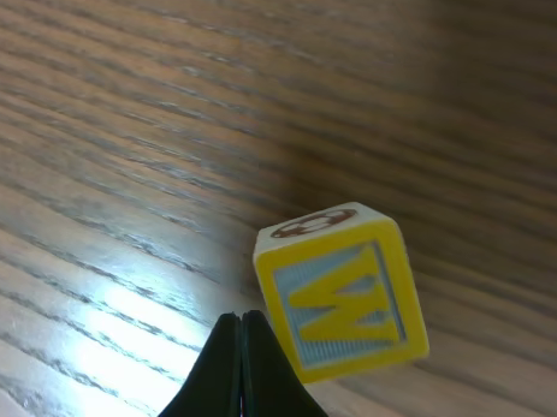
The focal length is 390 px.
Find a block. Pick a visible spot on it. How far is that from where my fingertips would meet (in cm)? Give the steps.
Where the fingertips would meet: pixel (235, 342), depth ≈ 9.5 cm
Block: pixel (329, 258), depth ≈ 7.9 cm
Ahead = object depth − fingertip depth = 7.9 − 9.5 = -1.6 cm
Right of the fingertips ≈ 1.9 cm
Down from the fingertips ≈ -2.3 cm
Distance = √(ahead² + right² + down²) = √((-1.6)² + 1.9² + (-2.3)²) = 3.4 cm
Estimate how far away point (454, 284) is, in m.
0.107
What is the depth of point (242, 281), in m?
0.112
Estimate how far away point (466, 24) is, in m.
0.101
